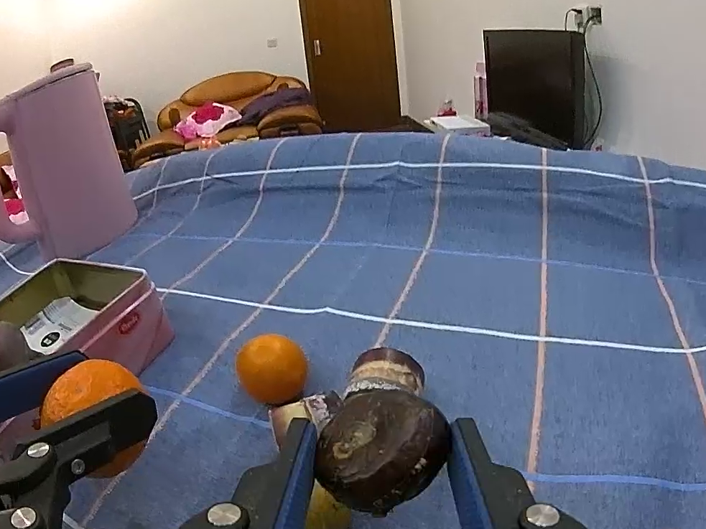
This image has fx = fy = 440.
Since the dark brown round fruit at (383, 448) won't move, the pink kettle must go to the right in the image to meet it.
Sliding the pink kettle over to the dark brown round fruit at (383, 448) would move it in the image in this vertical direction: down.
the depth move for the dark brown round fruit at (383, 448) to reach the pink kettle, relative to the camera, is farther
